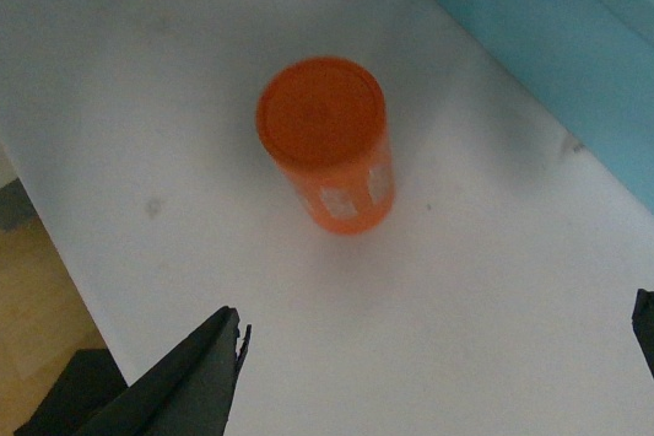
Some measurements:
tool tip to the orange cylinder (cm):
9
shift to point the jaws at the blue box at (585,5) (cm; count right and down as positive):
7, -4
